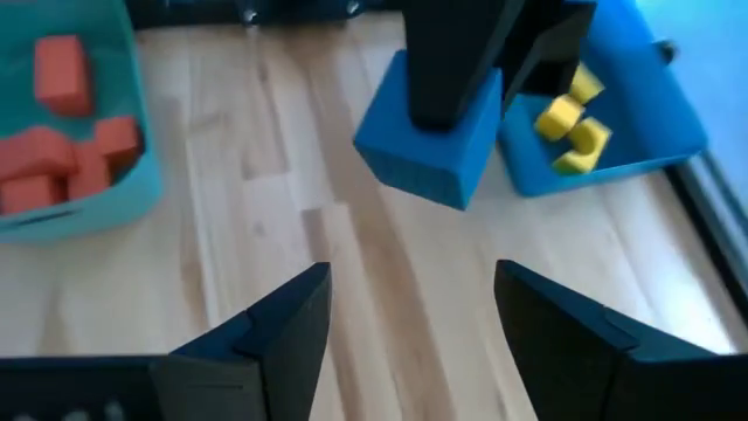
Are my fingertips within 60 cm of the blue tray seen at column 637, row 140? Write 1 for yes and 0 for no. 1
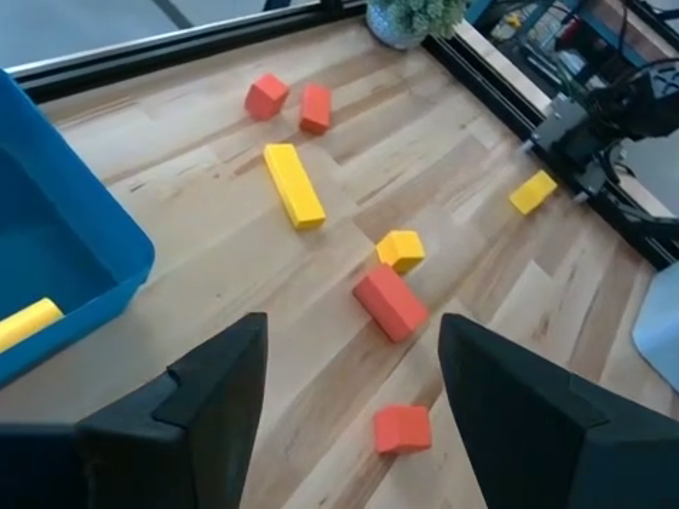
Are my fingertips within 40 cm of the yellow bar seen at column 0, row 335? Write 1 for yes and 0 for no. 1
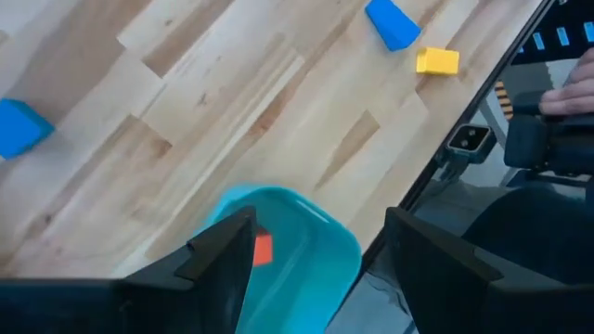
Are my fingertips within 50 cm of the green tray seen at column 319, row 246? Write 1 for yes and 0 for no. 1
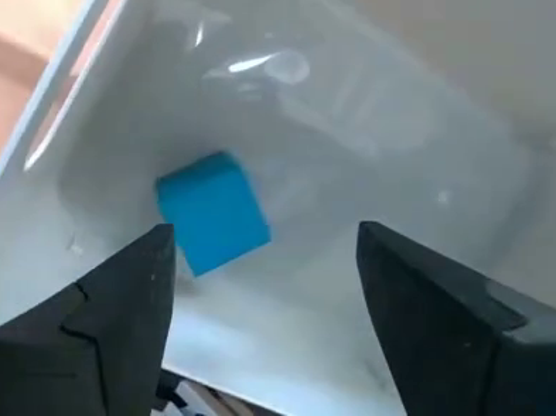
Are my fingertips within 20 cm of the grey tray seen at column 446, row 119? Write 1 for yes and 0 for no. 1
